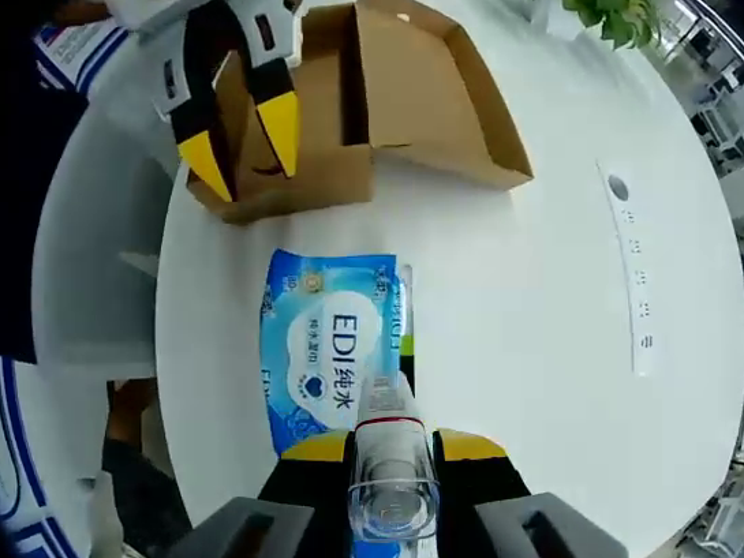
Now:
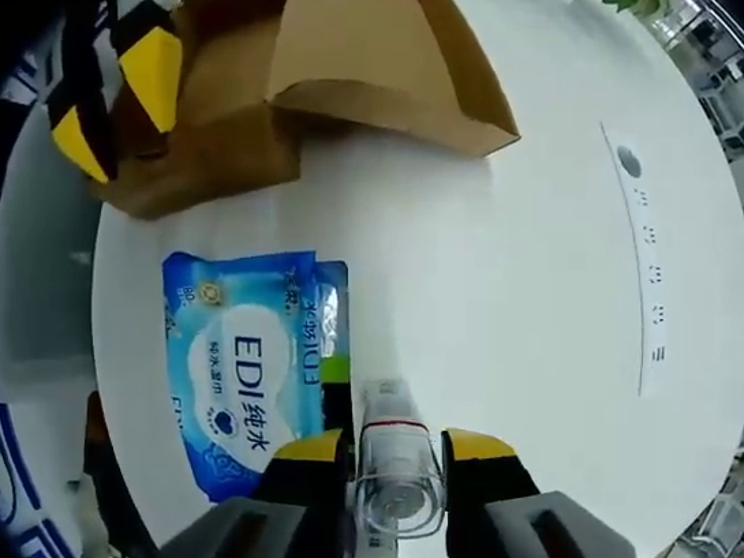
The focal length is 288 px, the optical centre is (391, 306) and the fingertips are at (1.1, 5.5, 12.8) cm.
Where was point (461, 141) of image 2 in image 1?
[491, 179]
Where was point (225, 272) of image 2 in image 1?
[327, 266]
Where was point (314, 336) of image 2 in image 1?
[399, 313]
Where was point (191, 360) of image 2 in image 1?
[290, 336]
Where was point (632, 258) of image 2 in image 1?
[619, 265]
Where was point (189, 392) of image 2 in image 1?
[283, 363]
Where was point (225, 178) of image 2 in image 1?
[319, 195]
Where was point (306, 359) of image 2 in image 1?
[393, 330]
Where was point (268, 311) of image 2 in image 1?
[362, 296]
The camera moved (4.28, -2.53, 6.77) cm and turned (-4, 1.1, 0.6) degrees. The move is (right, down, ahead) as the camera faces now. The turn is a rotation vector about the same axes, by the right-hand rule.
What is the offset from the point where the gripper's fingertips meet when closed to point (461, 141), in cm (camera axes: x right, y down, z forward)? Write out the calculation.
In image 1: (491, 179)
Lens distortion: too large to triangulate
Depth by eye ≈ 16.1 cm
Right of the camera ≈ 4.5 cm
Down from the camera ≈ -10.7 cm
From the fingertips = (right, down, depth) - fingertips = (4.5, -10.7, 16.1) - (1.1, 5.5, 12.8) = (3.4, -16.2, 3.3) cm
Would the fingertips close on that exact spot? no
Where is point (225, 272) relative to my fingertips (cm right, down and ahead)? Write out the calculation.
In image 1: (327, 266)
Lens distortion: too large to triangulate
Depth by eye ≈ 14.7 cm
Right of the camera ≈ -9.6 cm
Down from the camera ≈ -2.0 cm
From the fingertips = (right, down, depth) - fingertips = (-9.6, -2.0, 14.7) - (1.1, 5.5, 12.8) = (-10.7, -7.5, 1.9) cm
Would the fingertips close on that exact spot? no
